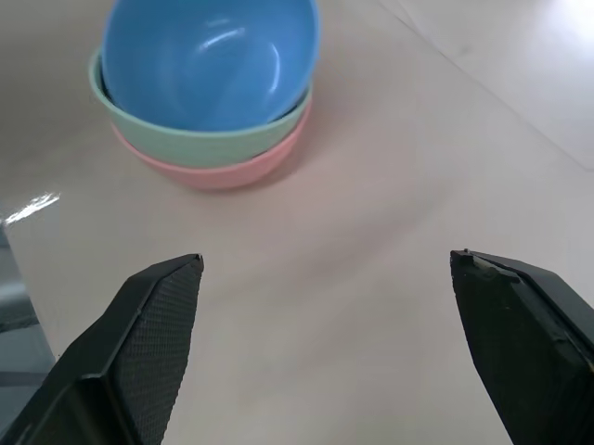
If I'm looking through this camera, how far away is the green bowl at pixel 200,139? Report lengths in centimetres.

Approx. 19.6 cm

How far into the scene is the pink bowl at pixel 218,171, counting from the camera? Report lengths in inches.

Approx. 8.7 in

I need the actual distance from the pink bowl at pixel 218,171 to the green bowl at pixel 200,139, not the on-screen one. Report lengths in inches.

Approx. 1.1 in

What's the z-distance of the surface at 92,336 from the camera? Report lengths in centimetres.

Approx. 6.2 cm

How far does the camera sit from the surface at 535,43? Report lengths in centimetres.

Approx. 36.0 cm

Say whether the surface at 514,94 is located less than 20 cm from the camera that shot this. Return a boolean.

False

